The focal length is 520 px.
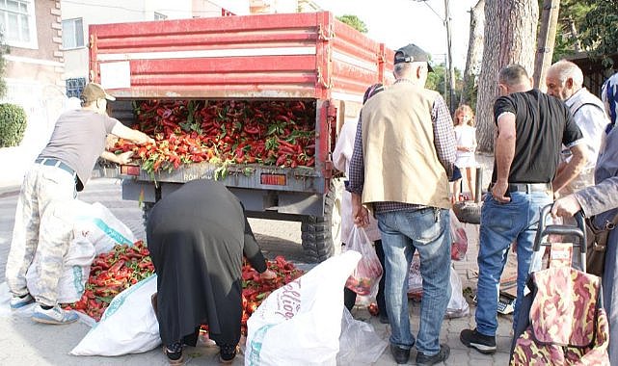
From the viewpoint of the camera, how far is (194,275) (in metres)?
3.46

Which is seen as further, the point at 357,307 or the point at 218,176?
the point at 218,176

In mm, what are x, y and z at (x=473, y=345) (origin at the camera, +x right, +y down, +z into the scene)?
(1167, 1150, 3711)

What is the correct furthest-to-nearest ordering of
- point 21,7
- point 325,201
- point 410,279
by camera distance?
point 21,7
point 325,201
point 410,279

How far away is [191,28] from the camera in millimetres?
5578

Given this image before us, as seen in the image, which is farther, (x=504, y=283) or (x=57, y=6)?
(x=57, y=6)

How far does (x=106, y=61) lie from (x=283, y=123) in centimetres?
219

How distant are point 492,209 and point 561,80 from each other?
133 cm

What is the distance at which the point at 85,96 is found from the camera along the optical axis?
15.0ft

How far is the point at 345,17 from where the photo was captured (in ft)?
160

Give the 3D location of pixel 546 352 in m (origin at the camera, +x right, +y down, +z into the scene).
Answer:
(1.10, 0.78, 2.43)

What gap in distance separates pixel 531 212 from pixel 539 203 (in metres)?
0.08

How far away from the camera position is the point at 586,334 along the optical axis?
244cm

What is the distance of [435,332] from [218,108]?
3818 millimetres

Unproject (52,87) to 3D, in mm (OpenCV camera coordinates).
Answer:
(-11686, -4371, 23891)

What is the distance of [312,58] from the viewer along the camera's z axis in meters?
5.09

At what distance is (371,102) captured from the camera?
11.0 ft

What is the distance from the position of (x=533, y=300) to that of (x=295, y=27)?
11.7ft

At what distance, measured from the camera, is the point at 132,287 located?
4012mm

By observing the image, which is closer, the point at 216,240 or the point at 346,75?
the point at 216,240

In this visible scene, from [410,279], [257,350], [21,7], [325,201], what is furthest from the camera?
[21,7]

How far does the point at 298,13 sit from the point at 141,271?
9.29 ft

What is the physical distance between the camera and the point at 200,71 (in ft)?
18.5
